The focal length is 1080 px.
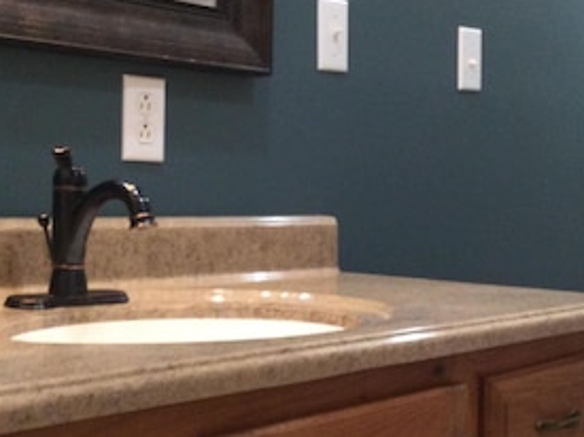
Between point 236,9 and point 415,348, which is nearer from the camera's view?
point 415,348

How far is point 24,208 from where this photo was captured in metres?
1.42

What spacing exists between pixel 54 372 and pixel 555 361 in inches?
26.7

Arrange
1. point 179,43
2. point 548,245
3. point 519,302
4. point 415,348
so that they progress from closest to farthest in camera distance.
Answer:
point 415,348 → point 519,302 → point 179,43 → point 548,245

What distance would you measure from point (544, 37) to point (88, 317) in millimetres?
1327

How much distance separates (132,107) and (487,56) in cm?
83

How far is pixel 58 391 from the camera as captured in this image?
2.52 feet

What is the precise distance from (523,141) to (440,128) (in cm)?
27

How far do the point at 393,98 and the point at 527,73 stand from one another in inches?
16.9

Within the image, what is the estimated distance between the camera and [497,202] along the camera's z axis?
2130mm

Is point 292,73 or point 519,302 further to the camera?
point 292,73

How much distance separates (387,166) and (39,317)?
0.85 metres

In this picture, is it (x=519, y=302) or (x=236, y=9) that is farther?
(x=236, y=9)

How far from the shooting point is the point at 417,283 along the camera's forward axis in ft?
5.23

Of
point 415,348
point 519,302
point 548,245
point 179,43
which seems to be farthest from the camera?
point 548,245

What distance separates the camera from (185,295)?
1413 mm

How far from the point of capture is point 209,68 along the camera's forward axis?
5.25 ft

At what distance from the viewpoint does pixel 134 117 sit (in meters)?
1.53

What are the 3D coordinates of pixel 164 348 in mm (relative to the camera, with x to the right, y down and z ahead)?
(-106, 110, 914)

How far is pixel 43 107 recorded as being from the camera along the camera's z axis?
144cm

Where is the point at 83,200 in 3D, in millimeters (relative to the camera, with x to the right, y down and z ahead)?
(-246, -21, 1318)

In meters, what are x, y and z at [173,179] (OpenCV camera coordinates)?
(-0.17, -0.06, 1.58)

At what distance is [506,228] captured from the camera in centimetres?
215
